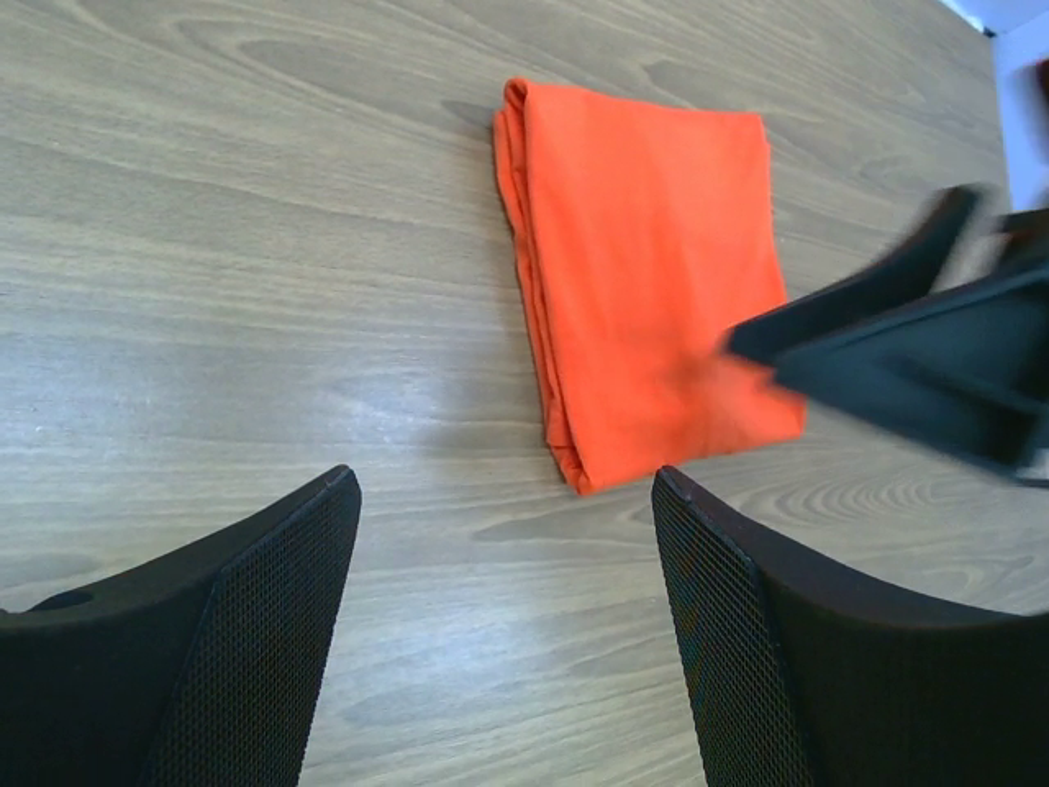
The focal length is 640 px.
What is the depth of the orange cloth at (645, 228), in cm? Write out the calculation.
True span: about 20.0 cm
Endpoints: (621, 100), (689, 458)
Span in the image = sqrt((689 - 621)^2 + (458 - 100)^2) = 364 px
Depth = focal length * true span / span in the image = 640 * 20.0 / 364 = 35.2 cm
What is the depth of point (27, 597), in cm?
21.1
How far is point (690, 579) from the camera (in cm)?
11.8
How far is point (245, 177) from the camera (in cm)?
26.6
